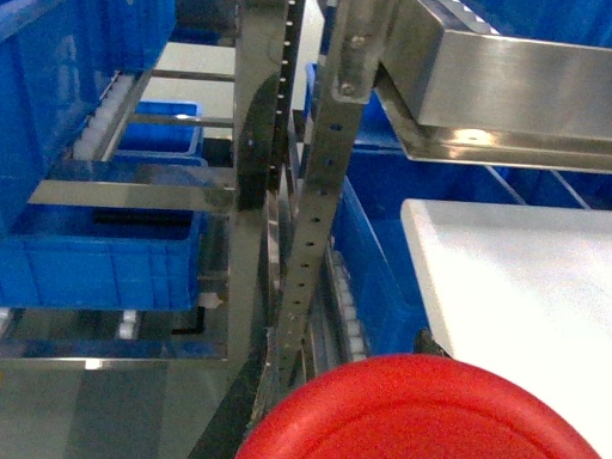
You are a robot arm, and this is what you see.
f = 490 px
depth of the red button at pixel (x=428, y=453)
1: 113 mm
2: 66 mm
2
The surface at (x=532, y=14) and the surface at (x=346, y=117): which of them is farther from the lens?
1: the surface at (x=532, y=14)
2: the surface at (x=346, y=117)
2
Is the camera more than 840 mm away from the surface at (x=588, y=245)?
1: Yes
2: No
2
